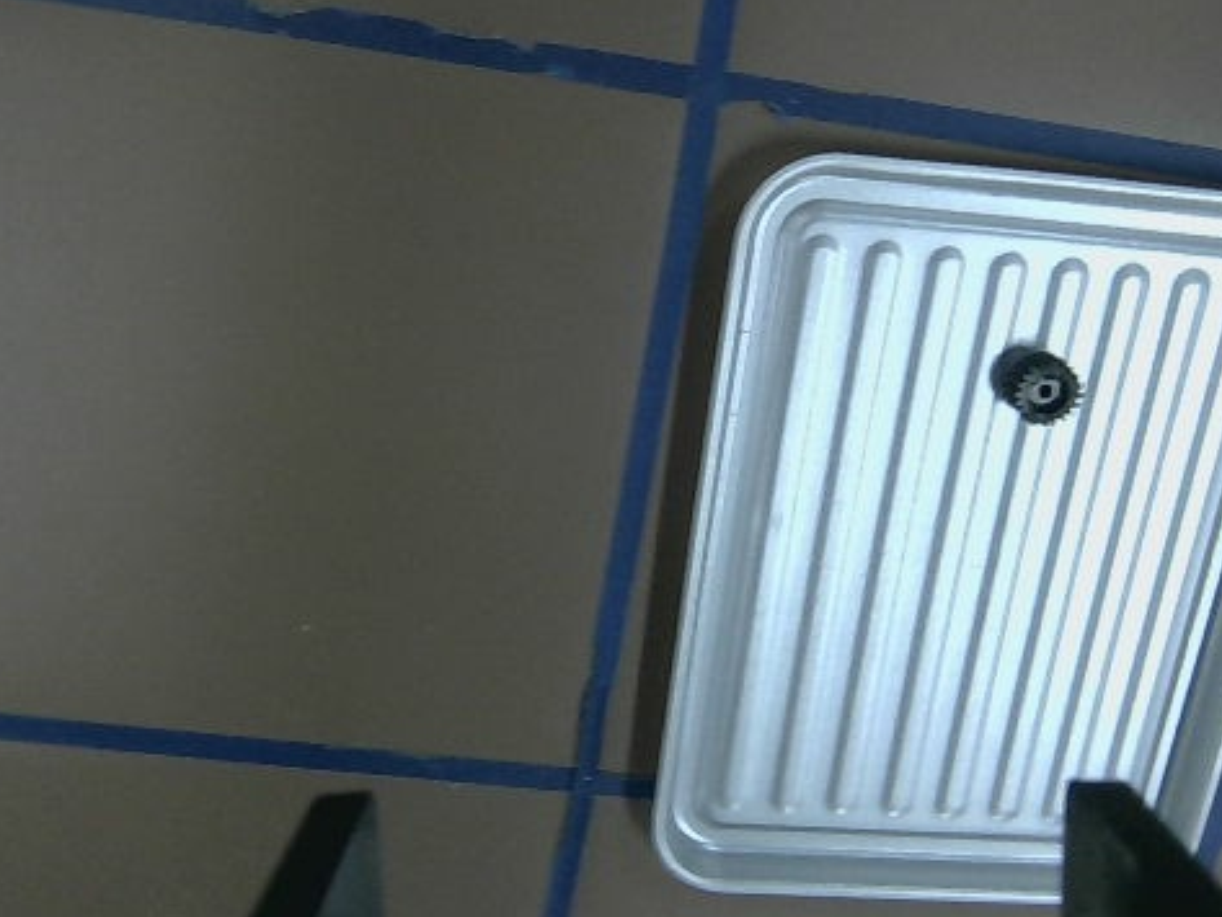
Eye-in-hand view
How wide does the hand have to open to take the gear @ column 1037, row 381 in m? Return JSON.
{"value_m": 0.027}
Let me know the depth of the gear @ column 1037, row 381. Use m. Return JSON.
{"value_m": 0.379}
